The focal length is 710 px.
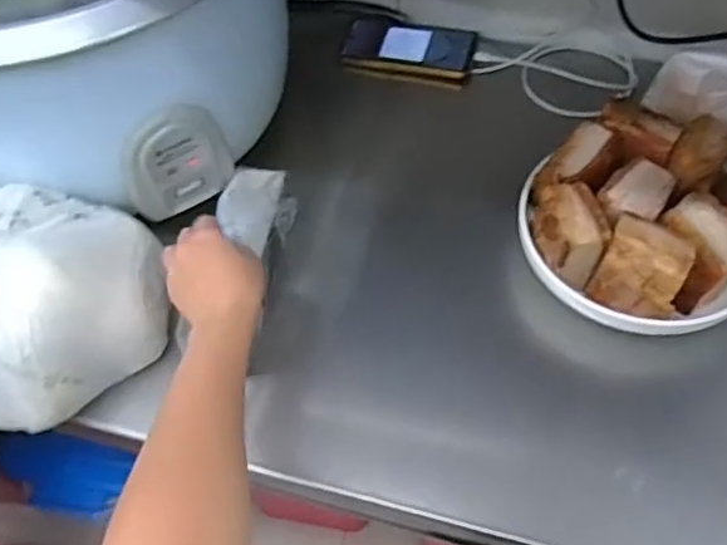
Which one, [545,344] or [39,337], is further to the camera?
[545,344]

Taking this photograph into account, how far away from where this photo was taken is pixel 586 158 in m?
0.638

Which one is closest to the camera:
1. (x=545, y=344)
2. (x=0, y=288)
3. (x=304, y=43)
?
(x=0, y=288)

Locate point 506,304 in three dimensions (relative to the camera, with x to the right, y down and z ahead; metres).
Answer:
(0.143, 0.032, 0.704)

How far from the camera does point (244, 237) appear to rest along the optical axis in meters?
0.599

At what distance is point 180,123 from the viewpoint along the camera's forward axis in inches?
24.19

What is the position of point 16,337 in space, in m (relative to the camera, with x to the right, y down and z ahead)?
(-0.260, 0.049, 0.533)

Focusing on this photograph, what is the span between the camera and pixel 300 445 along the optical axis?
64.0 cm

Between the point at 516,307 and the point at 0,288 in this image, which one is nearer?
the point at 0,288

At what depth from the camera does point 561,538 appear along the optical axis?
60.4cm

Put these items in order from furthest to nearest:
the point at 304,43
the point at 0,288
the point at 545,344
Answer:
the point at 304,43, the point at 545,344, the point at 0,288

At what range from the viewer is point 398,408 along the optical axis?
2.196 feet

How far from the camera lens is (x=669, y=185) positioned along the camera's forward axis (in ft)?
2.011

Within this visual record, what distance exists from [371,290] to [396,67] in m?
0.308

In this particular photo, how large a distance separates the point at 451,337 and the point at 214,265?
0.269 meters

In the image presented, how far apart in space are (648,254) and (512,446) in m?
0.217

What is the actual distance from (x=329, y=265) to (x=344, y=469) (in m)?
0.195

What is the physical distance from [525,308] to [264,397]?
0.884 feet

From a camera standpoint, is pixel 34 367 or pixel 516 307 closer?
pixel 34 367

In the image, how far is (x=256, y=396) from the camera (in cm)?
64.0

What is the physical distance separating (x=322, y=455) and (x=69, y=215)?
1.009 ft

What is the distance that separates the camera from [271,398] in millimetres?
646

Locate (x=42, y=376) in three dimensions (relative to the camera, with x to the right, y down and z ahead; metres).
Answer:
(-0.250, 0.081, 0.552)
